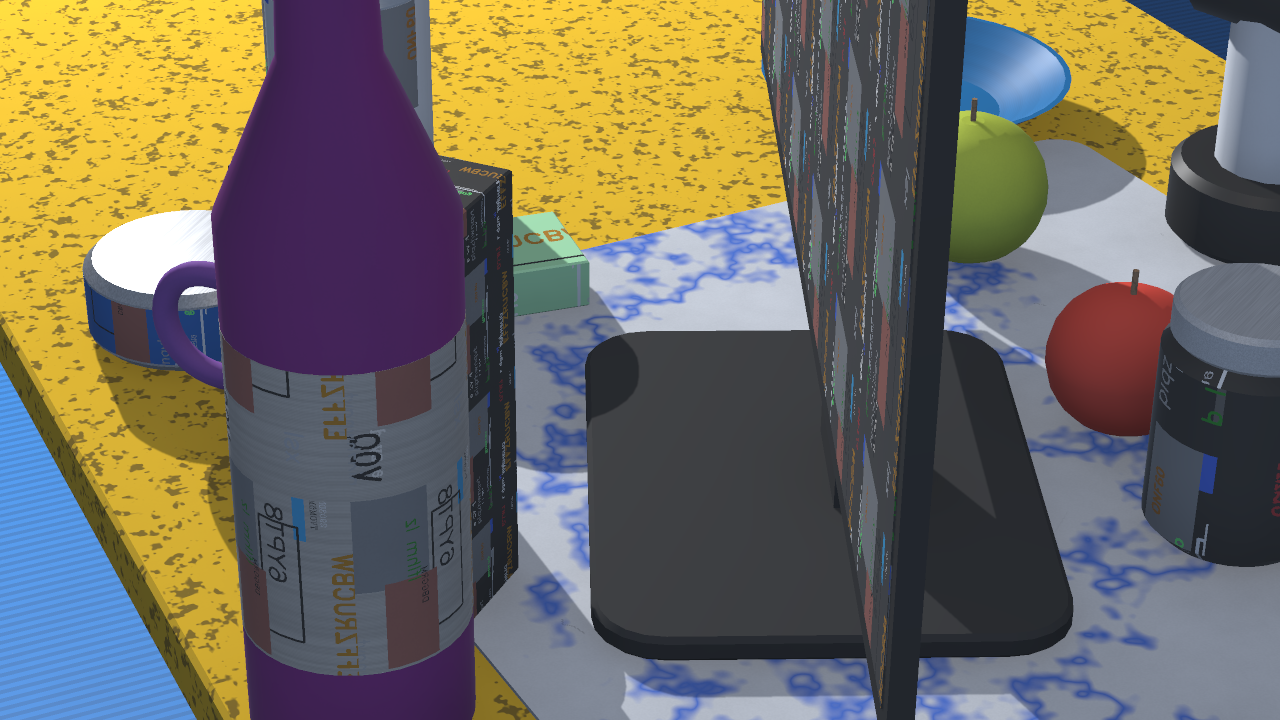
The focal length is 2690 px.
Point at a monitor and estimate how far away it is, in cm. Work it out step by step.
Position in the image: (747, 418)
Opposite edges: (585, 366), (999, 356)
Size in pixels = √((999 − 585)² + (366 − 356)²) = 414 px
True size ≈ 16.8 cm
Depth = focal length × true size / size in pixels = 2690 × 16.8 / 414 = 109.2 cm
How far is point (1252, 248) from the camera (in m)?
1.178
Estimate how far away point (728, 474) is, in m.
1.016
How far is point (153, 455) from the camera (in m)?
1.046
